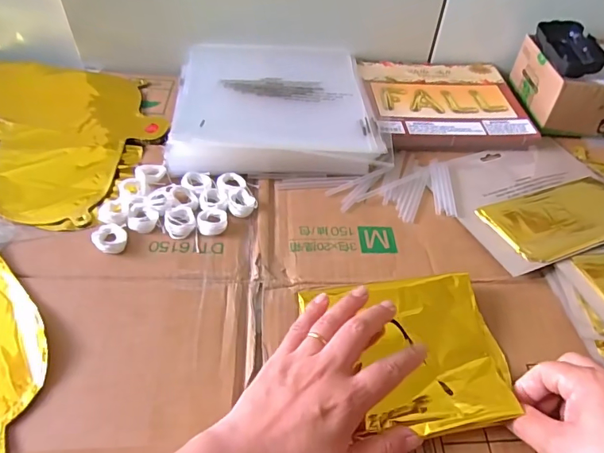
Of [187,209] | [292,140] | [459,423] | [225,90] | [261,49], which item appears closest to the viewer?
[459,423]

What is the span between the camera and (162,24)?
665 mm

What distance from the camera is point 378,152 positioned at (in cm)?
47.2

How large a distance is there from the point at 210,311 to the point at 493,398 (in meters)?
0.217

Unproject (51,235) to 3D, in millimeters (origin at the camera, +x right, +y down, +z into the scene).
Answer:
(-221, 8, 421)

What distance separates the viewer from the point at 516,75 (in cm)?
60.8

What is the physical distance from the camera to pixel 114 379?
0.331 m

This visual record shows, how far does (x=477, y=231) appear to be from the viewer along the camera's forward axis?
43.4cm

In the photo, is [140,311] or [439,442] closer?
[439,442]

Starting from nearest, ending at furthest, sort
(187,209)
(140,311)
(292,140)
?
1. (140,311)
2. (187,209)
3. (292,140)

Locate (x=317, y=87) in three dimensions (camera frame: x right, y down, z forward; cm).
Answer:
(1.9, -16.9, 56.1)

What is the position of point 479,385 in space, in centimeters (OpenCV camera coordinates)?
(12.6, 11.2, 32.5)

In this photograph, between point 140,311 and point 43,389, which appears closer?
point 43,389

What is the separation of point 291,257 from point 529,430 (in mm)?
220

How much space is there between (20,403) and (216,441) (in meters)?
0.145

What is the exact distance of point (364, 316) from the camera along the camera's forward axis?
1.049 feet

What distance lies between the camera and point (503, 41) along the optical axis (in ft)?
2.141

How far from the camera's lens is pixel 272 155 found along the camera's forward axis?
1.559ft

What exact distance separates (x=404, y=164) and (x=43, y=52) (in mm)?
541

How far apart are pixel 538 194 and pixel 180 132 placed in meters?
0.368

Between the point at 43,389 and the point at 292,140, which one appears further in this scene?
the point at 292,140

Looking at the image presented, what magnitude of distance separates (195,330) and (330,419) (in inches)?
5.24

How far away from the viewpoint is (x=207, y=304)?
0.376 metres
